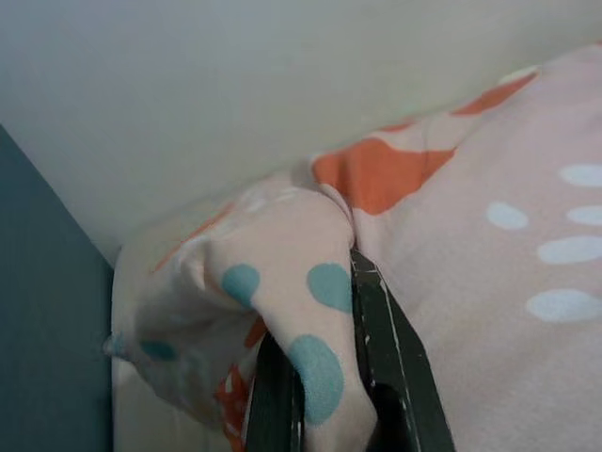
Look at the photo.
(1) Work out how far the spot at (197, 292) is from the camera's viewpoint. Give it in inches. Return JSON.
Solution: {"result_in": 3.5}
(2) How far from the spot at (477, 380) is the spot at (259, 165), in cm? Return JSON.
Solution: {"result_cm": 83.6}
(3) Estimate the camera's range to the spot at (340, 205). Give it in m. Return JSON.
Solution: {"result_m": 0.100}
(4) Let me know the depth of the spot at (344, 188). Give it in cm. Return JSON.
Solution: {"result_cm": 10.8}
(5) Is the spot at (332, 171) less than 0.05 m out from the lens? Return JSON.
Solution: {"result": false}
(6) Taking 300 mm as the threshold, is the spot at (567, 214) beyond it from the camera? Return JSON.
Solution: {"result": false}
